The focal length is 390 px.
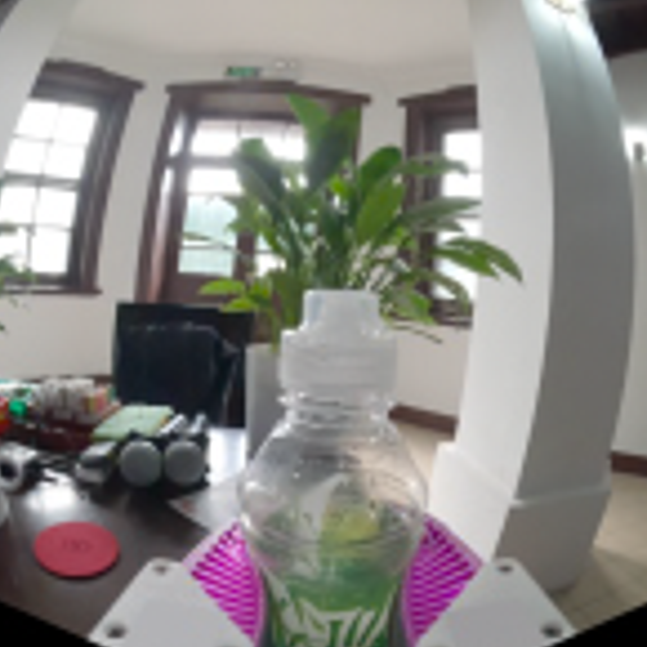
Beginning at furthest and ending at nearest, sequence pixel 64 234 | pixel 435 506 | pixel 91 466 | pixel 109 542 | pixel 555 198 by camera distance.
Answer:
1. pixel 64 234
2. pixel 435 506
3. pixel 555 198
4. pixel 91 466
5. pixel 109 542

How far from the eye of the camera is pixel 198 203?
3539mm

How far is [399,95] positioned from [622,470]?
377.2cm

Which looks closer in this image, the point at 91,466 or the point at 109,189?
the point at 91,466

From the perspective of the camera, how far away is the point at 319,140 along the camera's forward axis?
0.465 metres

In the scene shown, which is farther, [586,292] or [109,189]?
[109,189]

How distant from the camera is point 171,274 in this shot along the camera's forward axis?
354.8 cm

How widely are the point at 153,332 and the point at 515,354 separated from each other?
1027 mm

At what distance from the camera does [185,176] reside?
3.415 meters

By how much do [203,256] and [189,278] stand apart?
0.818 ft

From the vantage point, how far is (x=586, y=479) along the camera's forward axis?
0.981 m

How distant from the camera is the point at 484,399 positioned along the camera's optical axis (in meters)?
1.233

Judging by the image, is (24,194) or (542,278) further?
(24,194)

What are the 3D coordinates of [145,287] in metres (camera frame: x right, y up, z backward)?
(-1.601, 0.341, -3.243)

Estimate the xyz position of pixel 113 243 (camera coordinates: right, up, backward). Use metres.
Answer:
(-1.904, 0.760, -3.136)

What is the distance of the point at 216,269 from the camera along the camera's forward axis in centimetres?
362.4

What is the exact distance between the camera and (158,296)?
342.2 centimetres

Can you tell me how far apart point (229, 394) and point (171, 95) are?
3.380 meters

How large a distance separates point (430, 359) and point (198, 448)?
9.573ft

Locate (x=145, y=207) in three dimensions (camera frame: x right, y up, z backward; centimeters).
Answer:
(-162.0, 107.9, -318.4)

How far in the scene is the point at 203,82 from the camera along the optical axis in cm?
309.1

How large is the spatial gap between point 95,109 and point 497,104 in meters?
3.614

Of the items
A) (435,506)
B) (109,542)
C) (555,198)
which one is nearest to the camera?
(109,542)
